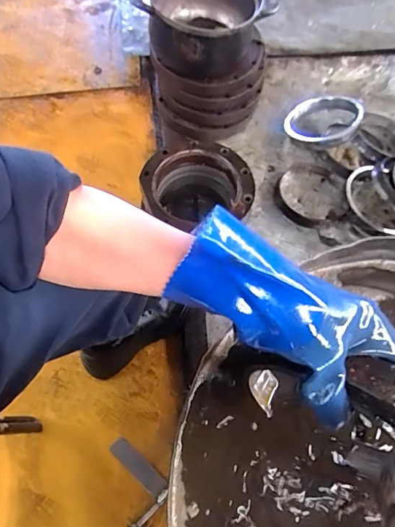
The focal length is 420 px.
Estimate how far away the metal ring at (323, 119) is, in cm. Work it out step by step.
Edge pixels: (283, 122), (361, 122)
Real span ≈ 18.7 cm
Apparent span = 361 - 283 = 78 px
Distance = focal length · real span / apparent span = 420 · 18.7 / 78 = 100.7 cm
